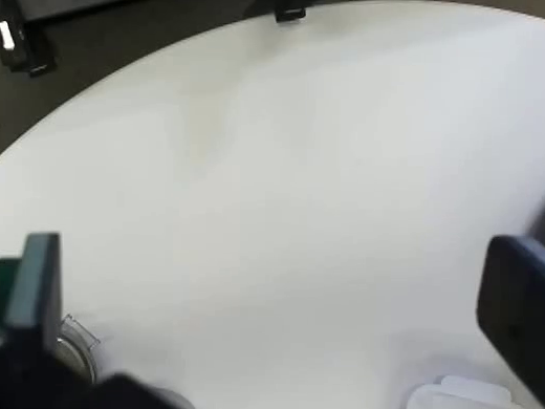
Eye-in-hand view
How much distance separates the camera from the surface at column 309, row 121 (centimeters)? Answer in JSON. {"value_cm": 63.3}
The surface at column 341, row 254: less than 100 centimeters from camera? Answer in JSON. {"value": true}
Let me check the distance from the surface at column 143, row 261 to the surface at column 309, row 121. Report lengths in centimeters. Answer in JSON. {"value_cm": 17.8}
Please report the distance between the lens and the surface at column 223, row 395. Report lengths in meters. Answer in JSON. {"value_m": 0.660}
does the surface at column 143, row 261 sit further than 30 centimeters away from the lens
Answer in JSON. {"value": true}
